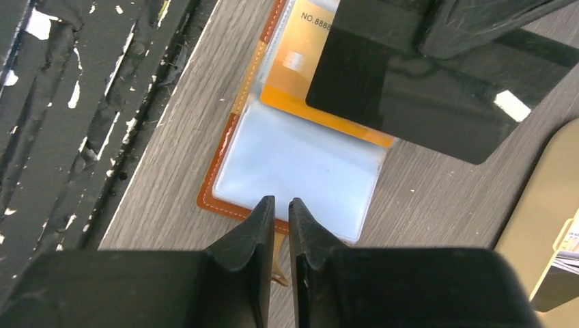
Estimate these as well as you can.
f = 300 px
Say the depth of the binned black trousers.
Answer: No binned black trousers in view, so I can't say.
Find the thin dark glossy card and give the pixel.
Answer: (x=409, y=89)
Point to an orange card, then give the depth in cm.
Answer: (x=300, y=75), 15.3 centimetres
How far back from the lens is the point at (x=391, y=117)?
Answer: Maybe 12.5 centimetres.
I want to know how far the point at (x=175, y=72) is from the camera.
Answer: Somewhere near 16.1 centimetres.
